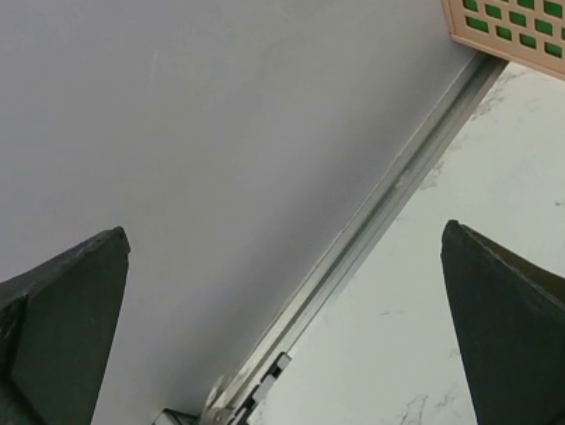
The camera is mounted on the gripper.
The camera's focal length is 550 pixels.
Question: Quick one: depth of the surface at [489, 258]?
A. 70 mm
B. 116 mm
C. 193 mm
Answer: B.

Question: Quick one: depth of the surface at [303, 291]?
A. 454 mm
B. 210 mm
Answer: A.

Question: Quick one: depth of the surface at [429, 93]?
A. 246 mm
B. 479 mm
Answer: B.

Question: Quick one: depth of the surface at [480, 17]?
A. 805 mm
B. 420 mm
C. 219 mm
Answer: B.

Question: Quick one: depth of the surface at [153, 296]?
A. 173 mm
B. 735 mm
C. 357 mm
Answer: C.

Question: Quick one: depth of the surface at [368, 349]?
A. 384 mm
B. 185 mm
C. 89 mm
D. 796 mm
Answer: A.

